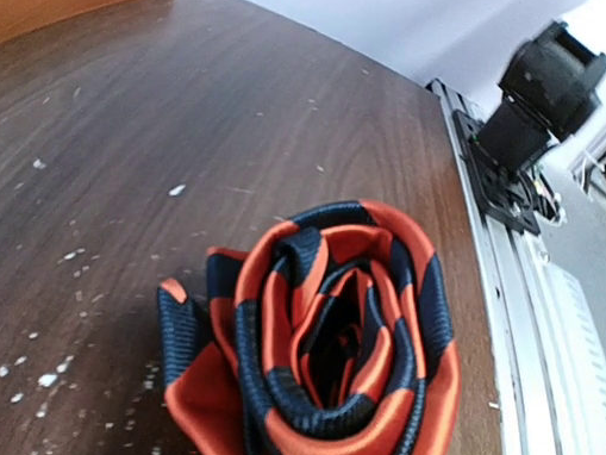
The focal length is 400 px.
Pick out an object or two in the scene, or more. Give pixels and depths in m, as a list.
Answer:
- crumb-flecked dark wood table (117, 185): 0.168 m

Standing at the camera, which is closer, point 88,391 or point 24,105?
point 88,391

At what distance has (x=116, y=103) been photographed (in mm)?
207

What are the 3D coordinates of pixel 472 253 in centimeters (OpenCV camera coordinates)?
(11.2, 1.7, 24.9)

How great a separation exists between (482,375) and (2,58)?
0.337m

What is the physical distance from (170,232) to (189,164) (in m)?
0.047

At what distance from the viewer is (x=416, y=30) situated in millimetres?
473

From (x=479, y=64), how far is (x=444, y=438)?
1.809ft

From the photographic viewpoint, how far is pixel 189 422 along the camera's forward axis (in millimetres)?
65

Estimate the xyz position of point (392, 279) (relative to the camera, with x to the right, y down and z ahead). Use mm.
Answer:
(22, 13, 98)

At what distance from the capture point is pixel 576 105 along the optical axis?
26.6 cm

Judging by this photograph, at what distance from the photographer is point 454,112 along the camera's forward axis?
43.5 cm

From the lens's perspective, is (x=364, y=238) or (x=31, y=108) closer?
(x=364, y=238)

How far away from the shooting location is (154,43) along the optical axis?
0.898 feet

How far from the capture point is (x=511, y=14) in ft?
1.437

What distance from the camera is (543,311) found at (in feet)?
0.780

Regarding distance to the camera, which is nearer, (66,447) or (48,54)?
(66,447)

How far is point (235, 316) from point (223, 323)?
0.016 metres
